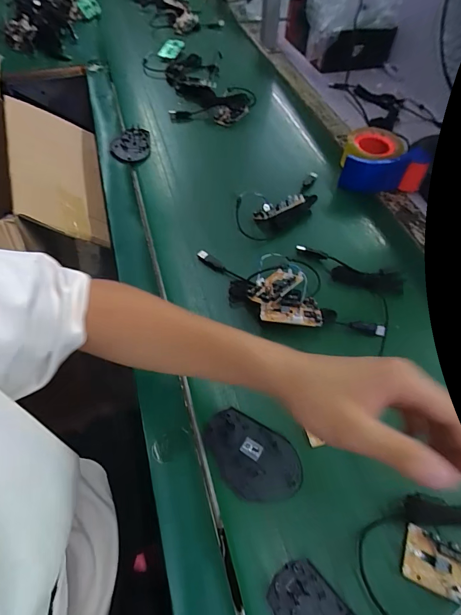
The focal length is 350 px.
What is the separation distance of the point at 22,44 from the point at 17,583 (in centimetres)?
121.6

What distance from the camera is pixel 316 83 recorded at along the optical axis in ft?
2.987

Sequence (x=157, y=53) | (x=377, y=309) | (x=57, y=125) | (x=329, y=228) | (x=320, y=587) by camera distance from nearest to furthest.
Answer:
(x=320, y=587)
(x=377, y=309)
(x=329, y=228)
(x=57, y=125)
(x=157, y=53)

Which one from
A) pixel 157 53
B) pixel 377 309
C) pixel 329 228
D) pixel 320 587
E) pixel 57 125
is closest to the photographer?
pixel 320 587

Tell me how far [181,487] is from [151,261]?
32.9 cm

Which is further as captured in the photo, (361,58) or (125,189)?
(361,58)

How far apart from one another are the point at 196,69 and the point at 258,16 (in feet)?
1.341

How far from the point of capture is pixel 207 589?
32.5 centimetres

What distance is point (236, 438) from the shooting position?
39.0 centimetres

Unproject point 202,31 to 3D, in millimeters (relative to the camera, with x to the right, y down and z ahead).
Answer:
(-87, -855, 1098)

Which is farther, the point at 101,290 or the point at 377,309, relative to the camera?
the point at 377,309

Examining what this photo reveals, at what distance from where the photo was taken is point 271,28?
1147 mm

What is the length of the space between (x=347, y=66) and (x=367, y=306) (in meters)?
0.832

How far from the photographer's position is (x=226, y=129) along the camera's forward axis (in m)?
0.777

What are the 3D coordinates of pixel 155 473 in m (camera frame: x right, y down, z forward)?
(-0.079, 0.173, 0.371)

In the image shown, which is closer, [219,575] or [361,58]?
[219,575]

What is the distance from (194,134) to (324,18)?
1.467ft

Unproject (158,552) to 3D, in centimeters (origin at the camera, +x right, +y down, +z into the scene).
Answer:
(-11.3, 38.5, 55.8)

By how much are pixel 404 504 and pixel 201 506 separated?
0.206 m

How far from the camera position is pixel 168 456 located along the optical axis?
37.5 centimetres

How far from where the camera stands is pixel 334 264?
538mm

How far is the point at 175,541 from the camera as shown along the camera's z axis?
0.344m

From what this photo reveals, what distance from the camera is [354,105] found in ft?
2.889
